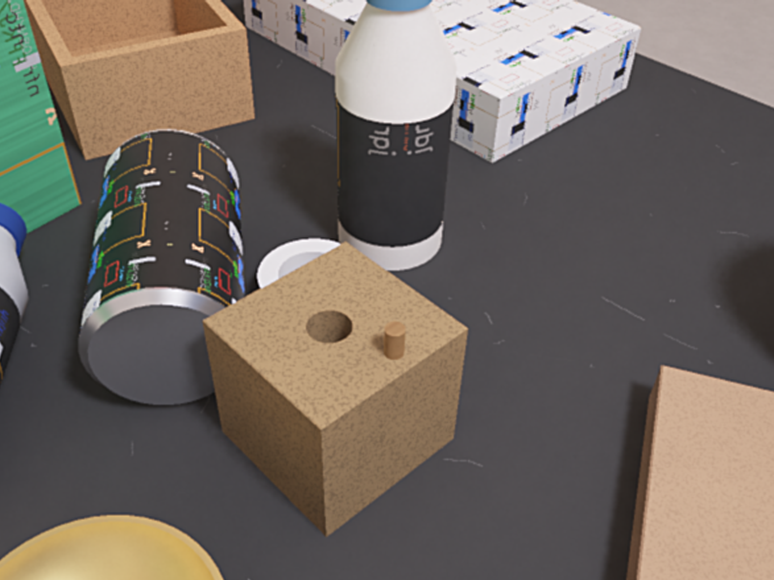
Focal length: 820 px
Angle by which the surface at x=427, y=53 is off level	63°
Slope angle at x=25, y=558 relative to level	65°
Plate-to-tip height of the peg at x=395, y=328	1.2 cm
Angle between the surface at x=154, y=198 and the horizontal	1°
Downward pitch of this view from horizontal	42°
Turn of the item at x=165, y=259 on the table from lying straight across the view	81°
